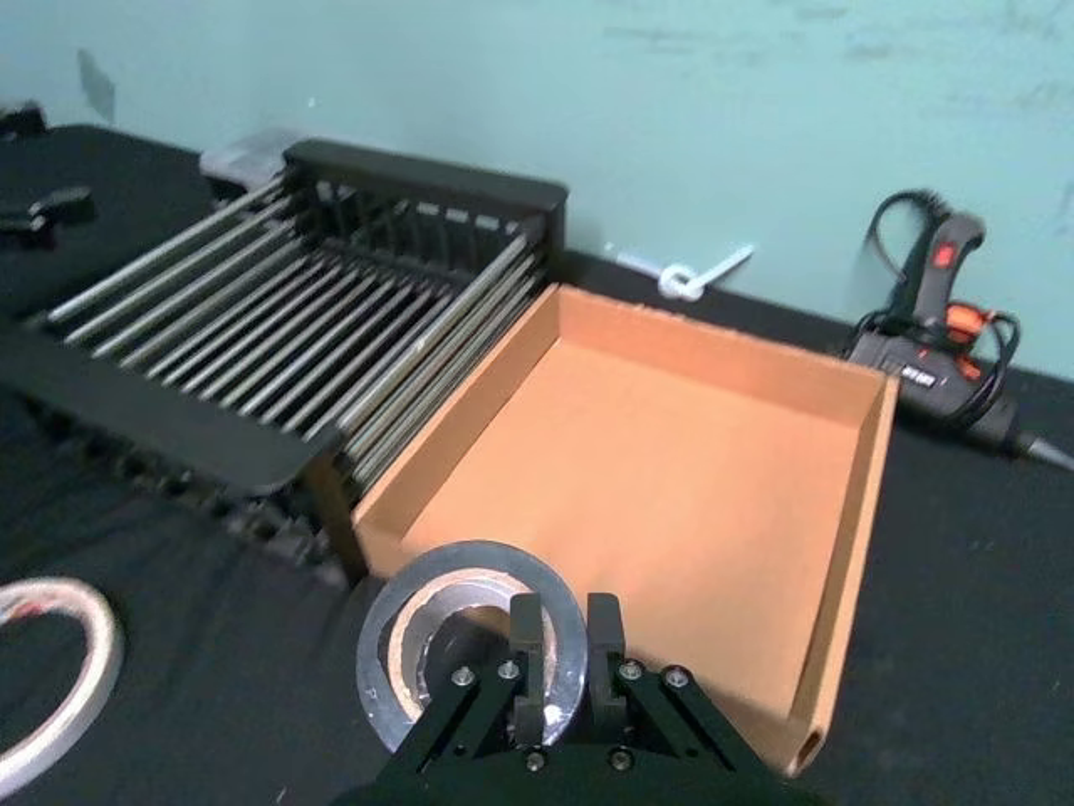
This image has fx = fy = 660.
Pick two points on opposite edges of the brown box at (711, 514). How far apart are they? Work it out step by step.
Physical size ~ 20.1 cm
Edges: (457, 391), (857, 585)
Apparent size = sqrt((857 - 457)**2 + (585 - 391)**2) = 445 px
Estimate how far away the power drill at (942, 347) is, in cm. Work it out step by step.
Physical size ~ 7.3 cm
Edges: (884, 370), (1015, 320)
Apparent size = sqrt((1015 - 884)**2 + (370 - 320)**2) = 140 px
Depth = focal length * physical size / apparent size = 660 * 7.3 / 140 = 34.4 cm
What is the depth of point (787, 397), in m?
0.375
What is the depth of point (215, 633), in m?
0.291
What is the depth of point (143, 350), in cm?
39.4
